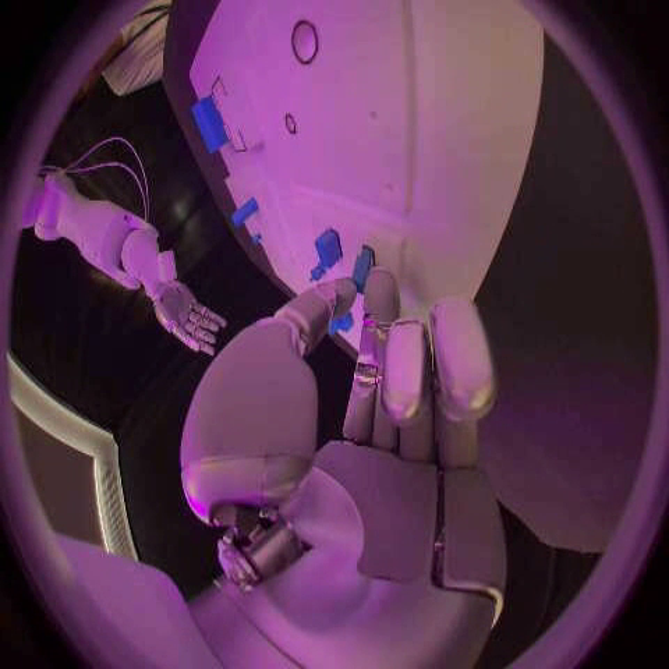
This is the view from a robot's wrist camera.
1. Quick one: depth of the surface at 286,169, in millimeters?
The camera is 139 millimeters from the surface at 286,169.
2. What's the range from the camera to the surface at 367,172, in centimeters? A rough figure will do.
9 centimeters, roughly.
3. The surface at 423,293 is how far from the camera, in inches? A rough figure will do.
About 5 inches from the camera.
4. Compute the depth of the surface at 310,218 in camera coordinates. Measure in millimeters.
It's about 162 millimeters away.
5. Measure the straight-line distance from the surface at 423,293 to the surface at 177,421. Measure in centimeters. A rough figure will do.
Straight line: 121 centimeters.
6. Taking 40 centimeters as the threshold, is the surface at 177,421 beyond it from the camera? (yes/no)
yes
